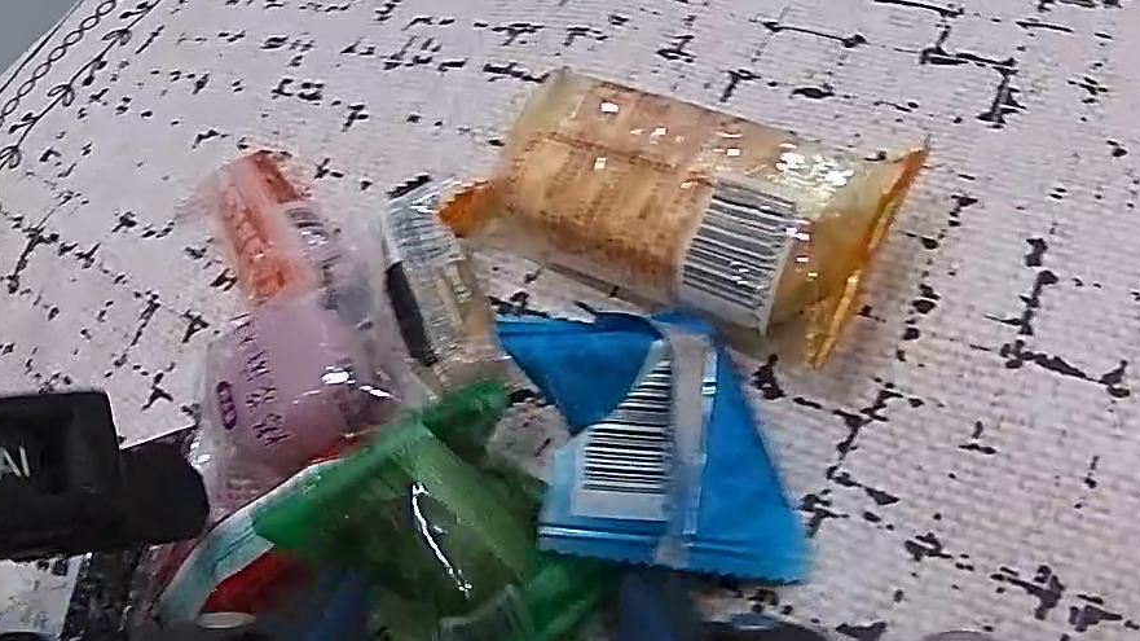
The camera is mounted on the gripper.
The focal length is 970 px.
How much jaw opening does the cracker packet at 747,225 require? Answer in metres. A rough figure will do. It measures about 0.04 metres.
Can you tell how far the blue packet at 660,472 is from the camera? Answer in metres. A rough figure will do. I'd say 0.15 metres.
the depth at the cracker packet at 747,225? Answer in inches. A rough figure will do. Looks like 7 inches.
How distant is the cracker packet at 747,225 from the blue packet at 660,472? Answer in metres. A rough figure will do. Best guess: 0.05 metres.
